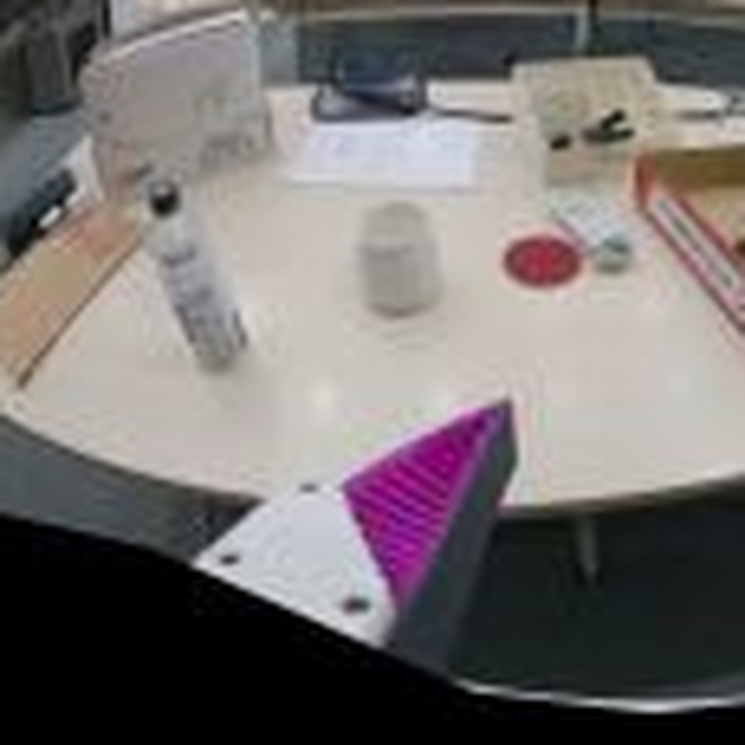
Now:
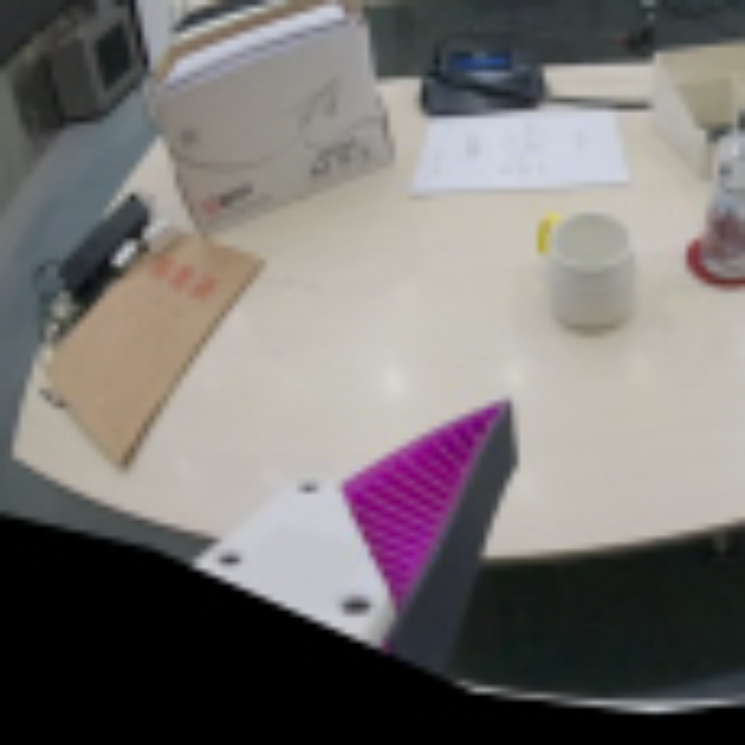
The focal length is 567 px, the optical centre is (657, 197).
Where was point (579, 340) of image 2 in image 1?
[383, 320]
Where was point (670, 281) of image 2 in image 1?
[481, 275]
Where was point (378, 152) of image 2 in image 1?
[261, 146]
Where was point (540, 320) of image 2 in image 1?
[356, 300]
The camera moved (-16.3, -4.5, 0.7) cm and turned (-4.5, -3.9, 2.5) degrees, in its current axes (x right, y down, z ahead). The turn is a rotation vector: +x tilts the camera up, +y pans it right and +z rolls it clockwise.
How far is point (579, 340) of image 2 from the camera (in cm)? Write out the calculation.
In image 1: (383, 320)
Lens distortion: too large to triangulate
Estimated depth ≈ 54.1 cm
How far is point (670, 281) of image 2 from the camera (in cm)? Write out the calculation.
In image 1: (481, 275)
Lens distortion: too large to triangulate
Estimated depth ≈ 61.4 cm
